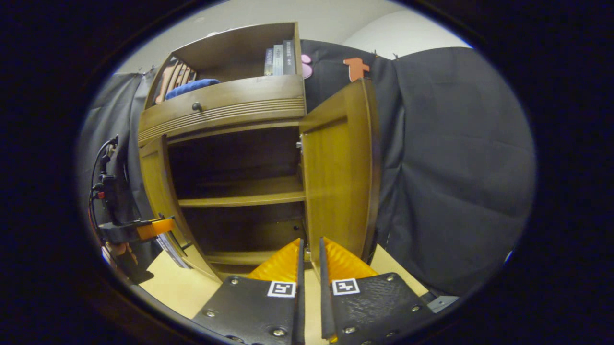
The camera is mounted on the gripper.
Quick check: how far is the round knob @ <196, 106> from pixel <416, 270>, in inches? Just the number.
63.9
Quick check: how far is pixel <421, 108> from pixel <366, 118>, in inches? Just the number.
35.4
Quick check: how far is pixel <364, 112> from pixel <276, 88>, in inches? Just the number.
12.1
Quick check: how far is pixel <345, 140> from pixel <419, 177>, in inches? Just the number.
34.8
